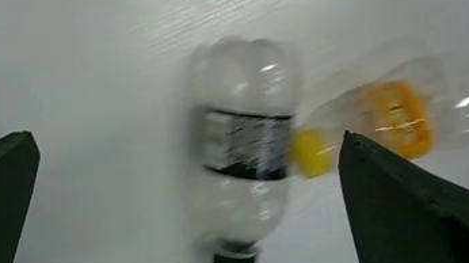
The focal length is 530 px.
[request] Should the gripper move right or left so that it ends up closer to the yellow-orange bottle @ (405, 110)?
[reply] Right.
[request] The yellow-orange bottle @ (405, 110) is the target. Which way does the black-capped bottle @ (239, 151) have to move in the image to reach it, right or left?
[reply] Right.
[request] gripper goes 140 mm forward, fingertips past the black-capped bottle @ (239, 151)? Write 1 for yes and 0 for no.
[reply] 1
